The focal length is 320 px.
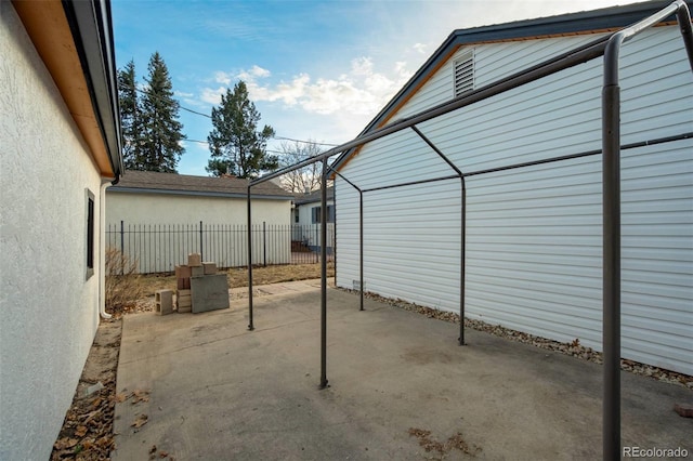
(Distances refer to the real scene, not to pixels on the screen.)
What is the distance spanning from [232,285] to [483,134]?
6.79 metres

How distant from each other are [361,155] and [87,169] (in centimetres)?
539

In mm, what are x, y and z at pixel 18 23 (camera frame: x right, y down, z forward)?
(-1544, -977, 1511)

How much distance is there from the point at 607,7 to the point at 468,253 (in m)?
3.44

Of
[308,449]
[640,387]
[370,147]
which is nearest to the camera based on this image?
[308,449]

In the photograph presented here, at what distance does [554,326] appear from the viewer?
4.13 m

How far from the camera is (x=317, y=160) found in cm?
305

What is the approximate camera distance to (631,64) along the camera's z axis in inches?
139

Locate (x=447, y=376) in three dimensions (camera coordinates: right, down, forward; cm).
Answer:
(100, 144, 317)

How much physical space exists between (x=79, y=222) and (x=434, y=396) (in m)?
3.79

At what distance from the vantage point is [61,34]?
167cm

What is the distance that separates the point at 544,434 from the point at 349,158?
688 centimetres

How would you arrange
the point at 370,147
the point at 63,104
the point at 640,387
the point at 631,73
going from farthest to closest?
the point at 370,147 → the point at 631,73 → the point at 640,387 → the point at 63,104

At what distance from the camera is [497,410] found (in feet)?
8.38

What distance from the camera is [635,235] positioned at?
346 centimetres

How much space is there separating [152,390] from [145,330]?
6.84ft

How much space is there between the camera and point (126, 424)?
2.42 metres

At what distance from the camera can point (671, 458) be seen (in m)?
2.03

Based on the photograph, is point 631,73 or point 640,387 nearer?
point 640,387

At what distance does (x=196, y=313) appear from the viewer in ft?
18.3

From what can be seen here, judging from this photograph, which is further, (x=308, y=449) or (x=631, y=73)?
(x=631, y=73)

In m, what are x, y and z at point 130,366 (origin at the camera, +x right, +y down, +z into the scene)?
(-2.34, 1.47, 3.47)

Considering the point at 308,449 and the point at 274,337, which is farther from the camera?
the point at 274,337
